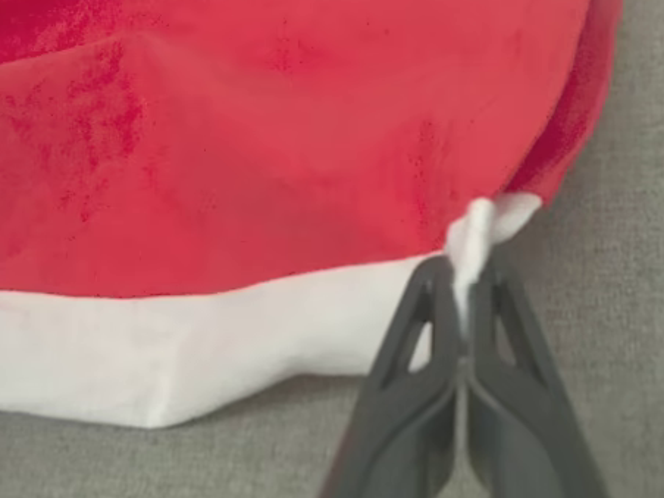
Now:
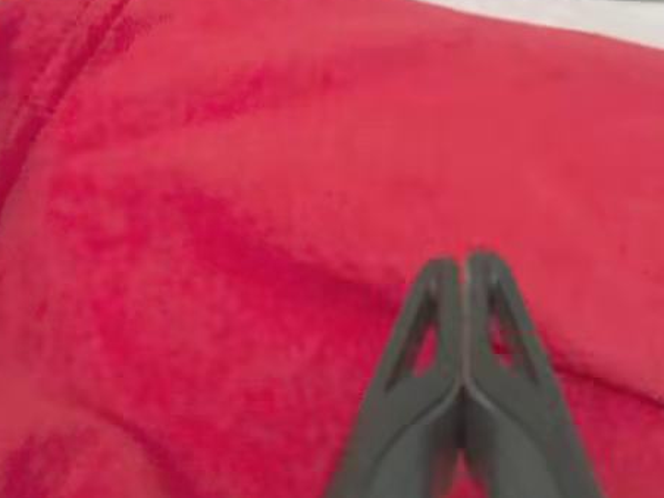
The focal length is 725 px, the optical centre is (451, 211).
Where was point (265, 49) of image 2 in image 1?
out of view
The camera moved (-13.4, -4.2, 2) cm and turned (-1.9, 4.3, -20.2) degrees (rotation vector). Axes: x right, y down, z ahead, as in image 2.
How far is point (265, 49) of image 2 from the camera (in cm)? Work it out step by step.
In image 1: out of view, so can't triangulate
Depth ≈ 14.9 cm
